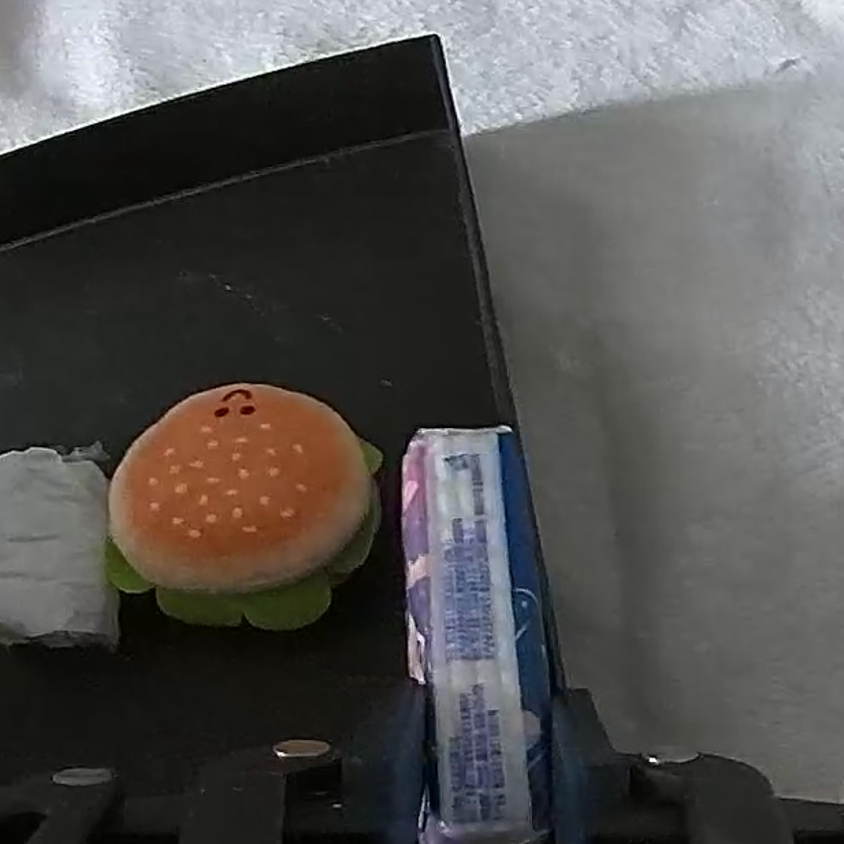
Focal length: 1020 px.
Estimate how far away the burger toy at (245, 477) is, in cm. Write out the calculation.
Real span ≈ 5.0 cm
Opposite edges: (235, 625), (252, 384)
Span in pixels = sqrt((252 - 235)^2 + (625 - 384)^2) = 242 px
Depth = focal length * real span / span in pixels = 1020 * 5.0 / 242 = 21.1 cm
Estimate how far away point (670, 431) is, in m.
0.215
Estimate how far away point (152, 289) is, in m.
0.267
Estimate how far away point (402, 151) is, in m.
0.277
